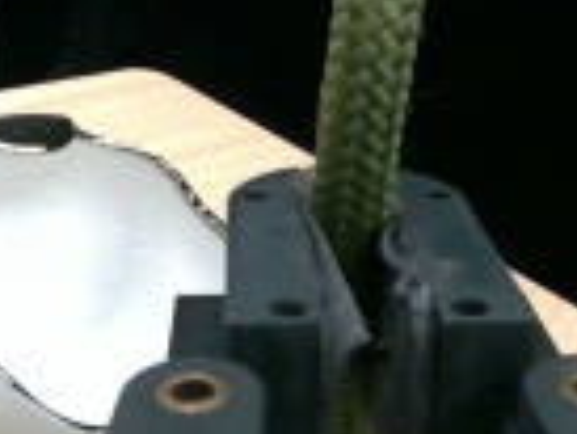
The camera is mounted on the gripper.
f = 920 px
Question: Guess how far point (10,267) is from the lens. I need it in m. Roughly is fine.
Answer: 0.34 meters

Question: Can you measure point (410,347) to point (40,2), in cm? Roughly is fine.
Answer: 148 centimeters

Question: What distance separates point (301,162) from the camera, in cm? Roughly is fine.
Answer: 62 centimeters

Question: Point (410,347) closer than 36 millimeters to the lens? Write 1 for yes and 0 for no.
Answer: 0

